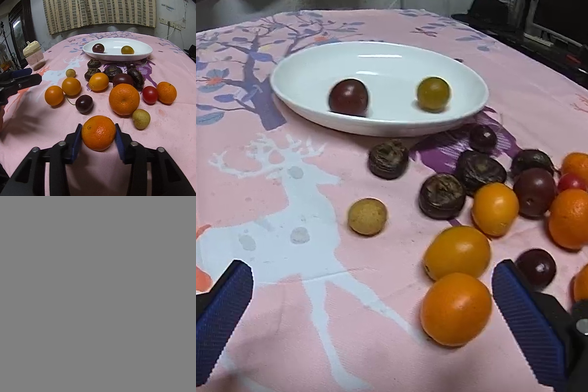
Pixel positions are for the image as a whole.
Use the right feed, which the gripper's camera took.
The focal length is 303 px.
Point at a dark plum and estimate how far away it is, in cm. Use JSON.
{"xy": [349, 97], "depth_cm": 28.0}
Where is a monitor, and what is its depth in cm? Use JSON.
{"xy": [566, 10], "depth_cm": 114.5}
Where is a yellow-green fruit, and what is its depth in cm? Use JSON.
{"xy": [432, 93], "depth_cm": 31.2}
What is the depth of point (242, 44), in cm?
49.4
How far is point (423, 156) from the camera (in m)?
0.277
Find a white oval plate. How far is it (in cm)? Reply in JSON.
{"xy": [376, 64], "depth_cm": 42.3}
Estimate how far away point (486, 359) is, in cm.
13.8
